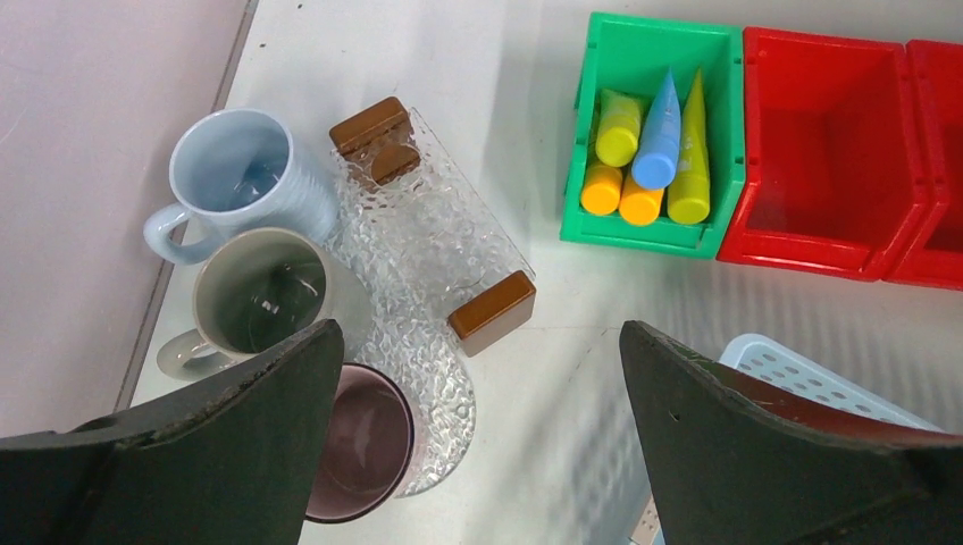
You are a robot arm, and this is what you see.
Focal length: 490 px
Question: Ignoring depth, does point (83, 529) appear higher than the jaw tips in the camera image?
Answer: no

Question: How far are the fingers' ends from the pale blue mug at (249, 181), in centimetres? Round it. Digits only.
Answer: 35

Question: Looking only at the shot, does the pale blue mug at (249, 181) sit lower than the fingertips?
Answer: no

